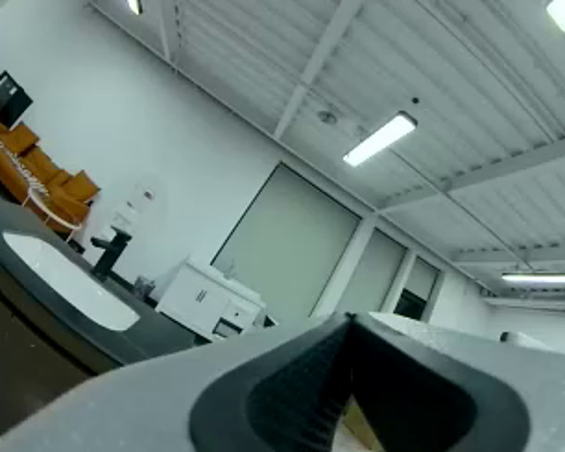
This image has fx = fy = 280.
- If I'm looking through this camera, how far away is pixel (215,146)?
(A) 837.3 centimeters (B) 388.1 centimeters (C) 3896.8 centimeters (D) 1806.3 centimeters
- B
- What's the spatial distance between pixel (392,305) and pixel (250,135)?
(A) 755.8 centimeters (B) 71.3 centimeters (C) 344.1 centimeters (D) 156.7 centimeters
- C
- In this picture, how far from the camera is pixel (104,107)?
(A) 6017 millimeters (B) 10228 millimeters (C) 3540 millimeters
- C
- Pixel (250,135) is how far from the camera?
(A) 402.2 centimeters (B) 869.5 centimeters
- A
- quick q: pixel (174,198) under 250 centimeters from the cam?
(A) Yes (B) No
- B
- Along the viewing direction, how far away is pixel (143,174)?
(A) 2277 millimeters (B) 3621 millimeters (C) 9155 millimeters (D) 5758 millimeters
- B
